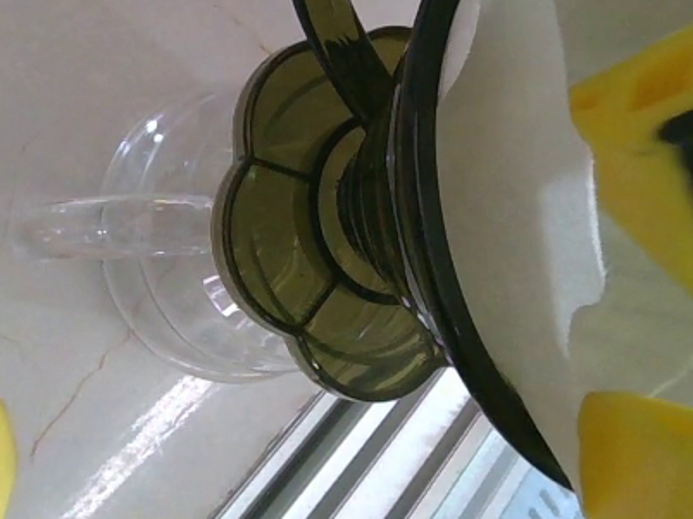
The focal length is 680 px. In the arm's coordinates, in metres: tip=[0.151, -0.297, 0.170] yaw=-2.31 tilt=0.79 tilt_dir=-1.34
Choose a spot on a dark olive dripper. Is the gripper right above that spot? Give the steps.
Dark olive dripper: at (337, 216)
Where the gripper would land: (63, 356)
Gap right in the picture ≈ 0.044 m
Gap up in the picture ≈ 0.038 m
Picture right, in the arm's axes = (cos(yaw), sin(yaw)) = (cos(-2.31), sin(-2.31)) = (-0.674, -0.739)
Picture up, in the arm's axes = (-sin(yaw), cos(yaw)) = (0.739, -0.674)
Move = gap right × picture right + gap up × picture up = 0.044 × (-0.674, -0.739) + 0.038 × (0.739, -0.674) = (-0.002, -0.058) m
New position = tip + move = (0.151, -0.297) + (-0.002, -0.058) = (0.149, -0.355) m
Distance to move = √((-0.002)² + (-0.058)²) = 0.058 m
Lined up (within 0.02 m)? 0.058 ≥ 0.02, so no
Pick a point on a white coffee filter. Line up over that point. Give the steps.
White coffee filter: at (531, 93)
Where the gripper would land: (63, 356)
Gap right in the picture ≈ 0.021 m
Gap up in the picture ≈ 0.044 m
Picture right, in the arm's axes = (cos(yaw), sin(yaw)) = (cos(-2.31), sin(-2.31)) = (-0.674, -0.739)
Picture up, in the arm's axes = (-sin(yaw), cos(yaw)) = (0.739, -0.674)
Move = gap right × picture right + gap up × picture up = 0.021 × (-0.674, -0.739) + 0.044 × (0.739, -0.674) = (0.018, -0.045) m
New position = tip + move = (0.151, -0.297) + (0.018, -0.045) = (0.169, -0.342) m
Distance to move = √(0.018² + (-0.045)²) = 0.048 m
Already lined up (within 0.02 m)? 0.048 ≥ 0.02, so no
